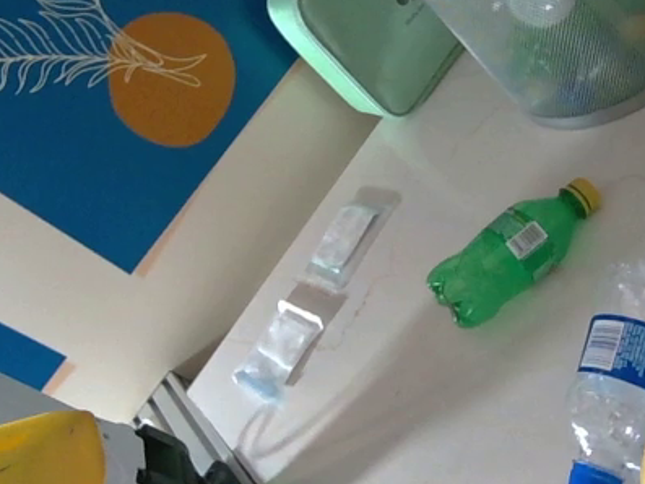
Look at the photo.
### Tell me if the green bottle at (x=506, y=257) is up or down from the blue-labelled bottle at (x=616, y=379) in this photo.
up

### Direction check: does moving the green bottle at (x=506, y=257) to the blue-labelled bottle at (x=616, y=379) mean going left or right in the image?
right

